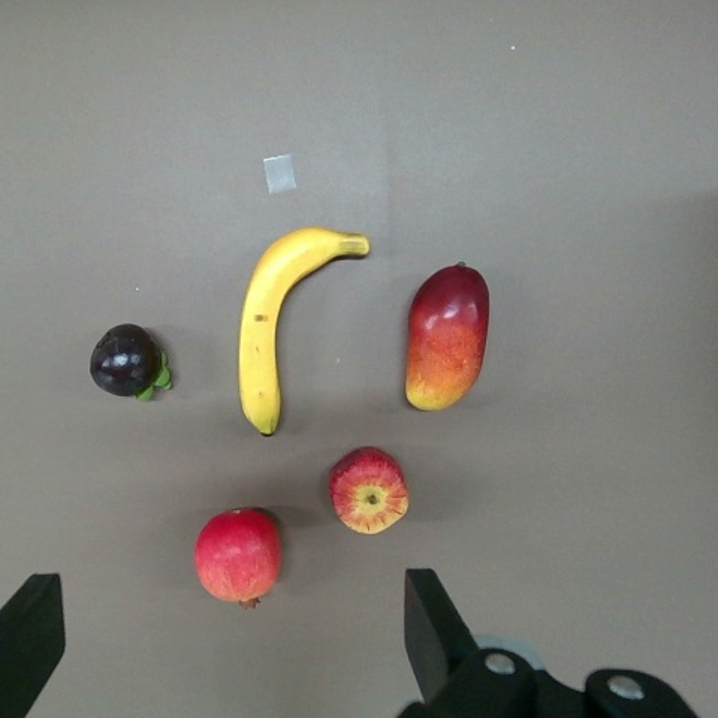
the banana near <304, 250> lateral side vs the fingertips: Right.
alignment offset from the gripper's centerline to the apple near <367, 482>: Right by 8.6 cm, then down by 6.1 cm.
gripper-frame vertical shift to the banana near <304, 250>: Up by 12.9 cm.
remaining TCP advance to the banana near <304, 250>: 32.5 cm.
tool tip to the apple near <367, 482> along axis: 30.7 cm.
